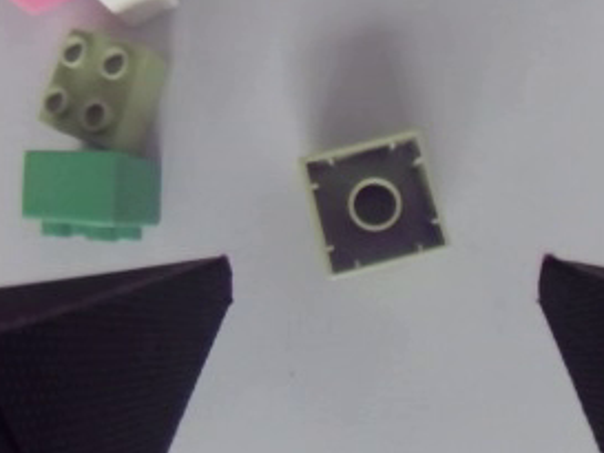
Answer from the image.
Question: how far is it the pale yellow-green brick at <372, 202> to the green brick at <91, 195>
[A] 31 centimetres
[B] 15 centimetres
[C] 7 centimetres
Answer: [C]

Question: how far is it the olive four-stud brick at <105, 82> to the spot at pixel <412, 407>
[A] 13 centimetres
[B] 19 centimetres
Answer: [A]

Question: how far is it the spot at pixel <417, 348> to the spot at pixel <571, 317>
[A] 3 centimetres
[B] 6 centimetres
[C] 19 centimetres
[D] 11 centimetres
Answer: [B]

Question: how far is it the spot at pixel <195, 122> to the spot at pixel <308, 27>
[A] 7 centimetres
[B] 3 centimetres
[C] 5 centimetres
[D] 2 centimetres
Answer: [C]

